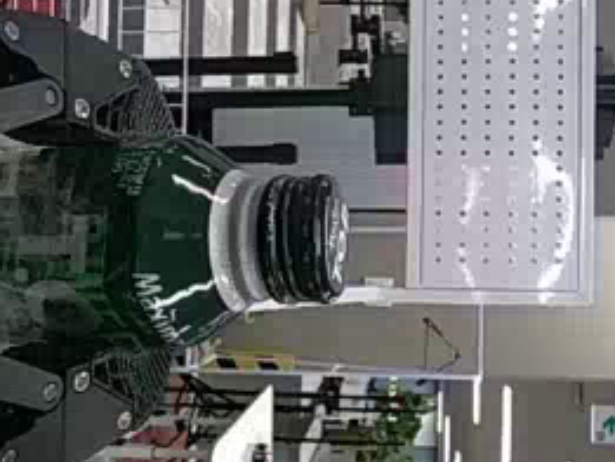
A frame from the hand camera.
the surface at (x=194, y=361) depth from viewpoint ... 1782 mm
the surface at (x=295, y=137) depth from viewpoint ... 2009 mm
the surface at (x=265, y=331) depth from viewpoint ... 1983 mm
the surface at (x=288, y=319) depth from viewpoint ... 1962 mm
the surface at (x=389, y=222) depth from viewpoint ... 1925 mm
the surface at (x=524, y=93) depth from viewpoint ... 515 mm
